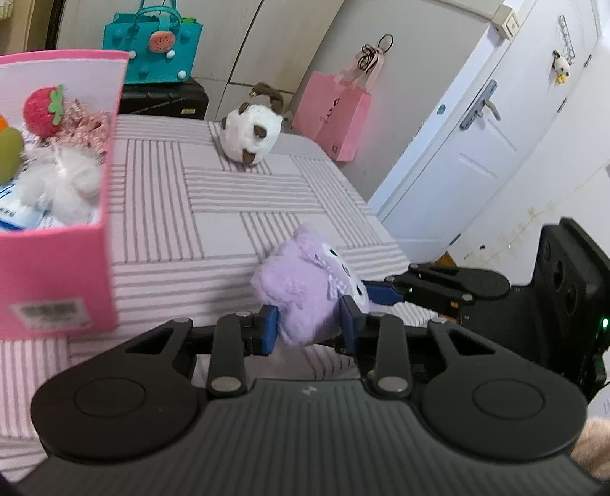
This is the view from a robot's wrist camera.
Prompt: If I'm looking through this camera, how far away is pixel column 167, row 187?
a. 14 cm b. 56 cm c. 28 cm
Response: c.

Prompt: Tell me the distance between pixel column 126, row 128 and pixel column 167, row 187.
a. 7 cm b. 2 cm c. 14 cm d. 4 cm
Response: c.

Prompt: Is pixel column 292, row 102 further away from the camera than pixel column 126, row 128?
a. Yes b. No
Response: a.

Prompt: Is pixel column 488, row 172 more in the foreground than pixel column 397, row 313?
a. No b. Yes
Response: a.

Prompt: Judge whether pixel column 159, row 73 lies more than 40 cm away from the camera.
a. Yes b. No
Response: a.

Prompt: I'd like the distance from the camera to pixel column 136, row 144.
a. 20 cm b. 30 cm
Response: b.

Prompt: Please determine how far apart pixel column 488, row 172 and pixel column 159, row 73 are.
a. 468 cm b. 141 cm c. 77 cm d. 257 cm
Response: b.

